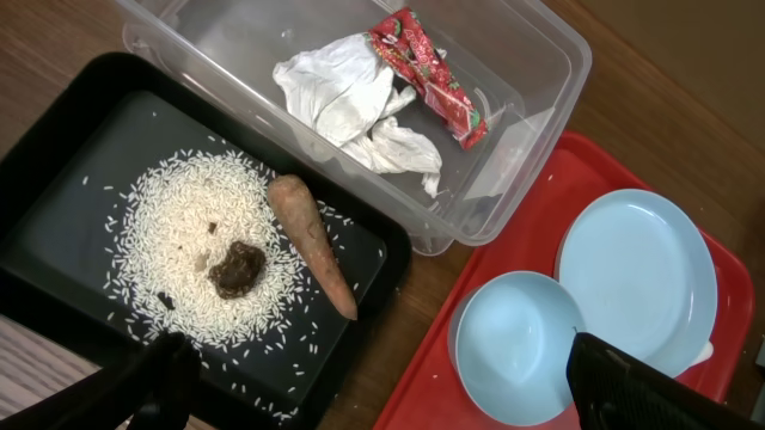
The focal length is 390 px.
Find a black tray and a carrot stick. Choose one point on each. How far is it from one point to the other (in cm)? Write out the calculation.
Black tray: pixel (72, 131), depth ≈ 28.0 cm
Carrot stick: pixel (311, 239), depth ≈ 29.7 cm
Difference across the image ≈ 18.9 cm
Depth difference = 29.7 - 28.0 = 1.7 cm
Total distance = √(difference across the image² + depth difference²) = √(18.9² + 1.7²) = 19.0 cm
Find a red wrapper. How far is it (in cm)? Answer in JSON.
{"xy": [430, 72], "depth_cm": 33.8}
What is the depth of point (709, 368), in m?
0.395
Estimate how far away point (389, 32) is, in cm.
33.1
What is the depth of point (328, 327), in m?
0.317
